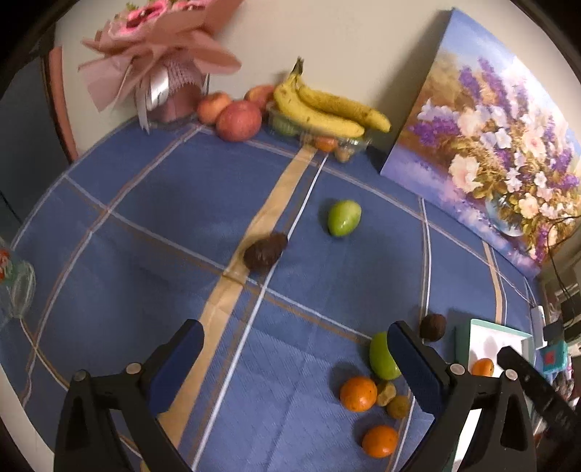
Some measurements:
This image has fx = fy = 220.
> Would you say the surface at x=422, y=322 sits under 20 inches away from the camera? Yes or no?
Yes.
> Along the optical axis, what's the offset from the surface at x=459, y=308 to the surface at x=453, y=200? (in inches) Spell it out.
Three inches.
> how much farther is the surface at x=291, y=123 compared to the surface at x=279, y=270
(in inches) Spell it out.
Four inches.
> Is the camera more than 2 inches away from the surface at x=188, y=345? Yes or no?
Yes.
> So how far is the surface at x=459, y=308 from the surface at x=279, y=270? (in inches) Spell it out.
Ten inches.
